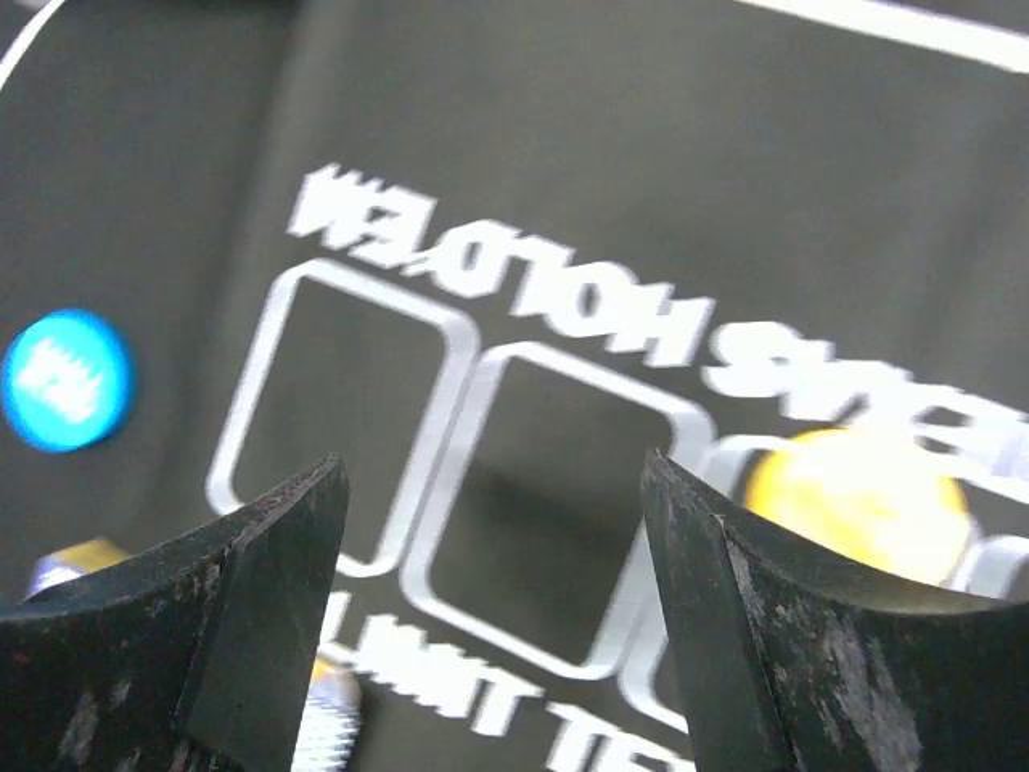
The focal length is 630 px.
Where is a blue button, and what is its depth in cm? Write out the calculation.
Location: (66, 365)
Opposite edges: (41, 321), (90, 443)
Apparent size = sqrt((90 - 41)^2 + (443 - 321)^2) = 131 px
True size: about 5.0 cm
Depth = focal length * true size / apparent size = 630 * 5.0 / 131 = 24.0 cm
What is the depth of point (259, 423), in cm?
22.3
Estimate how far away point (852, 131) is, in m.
0.184
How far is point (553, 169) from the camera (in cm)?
20.1
